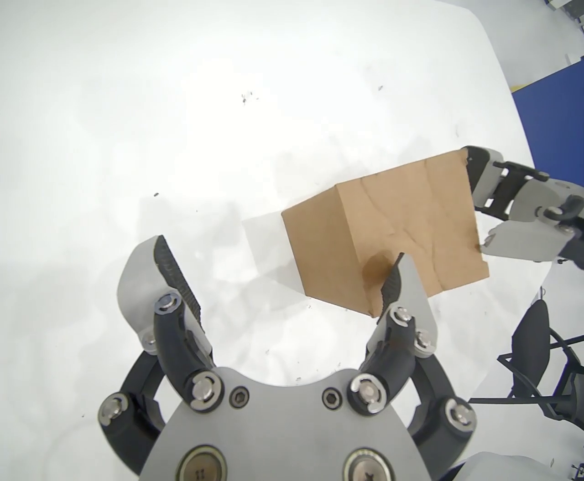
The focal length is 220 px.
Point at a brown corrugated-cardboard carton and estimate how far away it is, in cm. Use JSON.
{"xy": [349, 232], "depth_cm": 11.7}
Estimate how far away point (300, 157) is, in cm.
20.6
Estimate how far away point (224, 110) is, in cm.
17.8
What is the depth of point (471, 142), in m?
0.333
